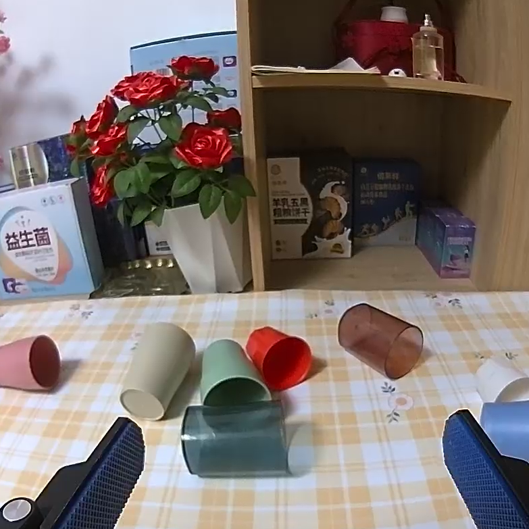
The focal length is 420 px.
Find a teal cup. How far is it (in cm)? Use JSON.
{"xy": [230, 378], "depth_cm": 39.4}
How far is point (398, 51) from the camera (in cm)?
65.7
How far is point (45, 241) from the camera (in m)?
0.742
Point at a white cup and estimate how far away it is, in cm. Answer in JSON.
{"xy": [500, 382], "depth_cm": 39.8}
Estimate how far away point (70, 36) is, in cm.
77.2
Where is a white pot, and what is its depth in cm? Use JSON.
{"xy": [212, 253], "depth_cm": 68.5}
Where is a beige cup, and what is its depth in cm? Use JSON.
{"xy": [163, 357], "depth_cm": 45.4}
